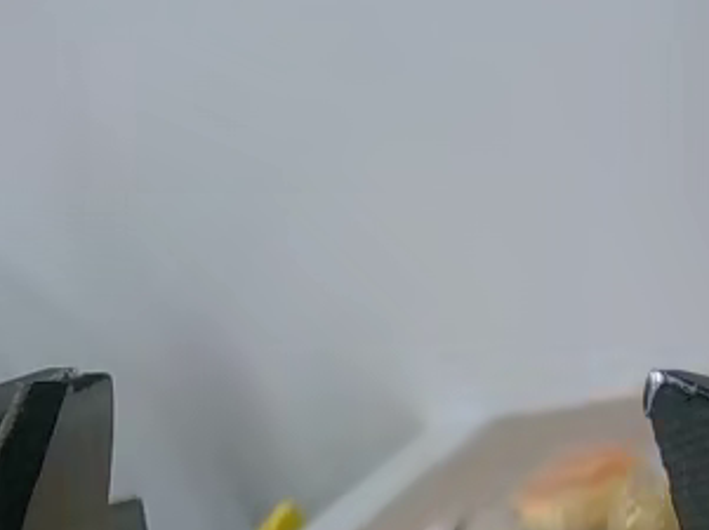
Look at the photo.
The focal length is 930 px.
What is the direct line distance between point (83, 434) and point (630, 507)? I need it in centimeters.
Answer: Around 53.3 centimeters, point to point.
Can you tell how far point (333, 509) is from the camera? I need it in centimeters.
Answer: The depth is 90.0 centimeters.
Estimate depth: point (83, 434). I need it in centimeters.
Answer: Around 8.4 centimeters.
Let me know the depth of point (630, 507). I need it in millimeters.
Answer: Somewhere near 565 millimeters.
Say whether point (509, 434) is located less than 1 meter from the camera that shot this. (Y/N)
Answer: Y
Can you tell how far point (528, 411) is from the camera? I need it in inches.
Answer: Estimated at 35.0 inches.
